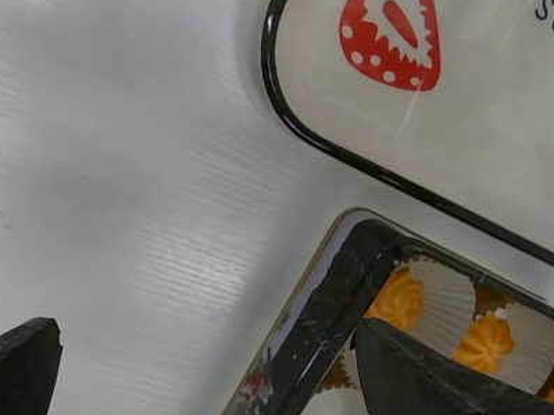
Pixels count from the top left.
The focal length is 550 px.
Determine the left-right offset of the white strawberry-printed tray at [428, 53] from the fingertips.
Right: 9.8 cm.
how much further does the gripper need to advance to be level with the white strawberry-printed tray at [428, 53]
15.0 cm.
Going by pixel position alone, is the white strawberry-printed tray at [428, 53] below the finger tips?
No.
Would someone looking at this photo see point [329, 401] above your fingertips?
No.
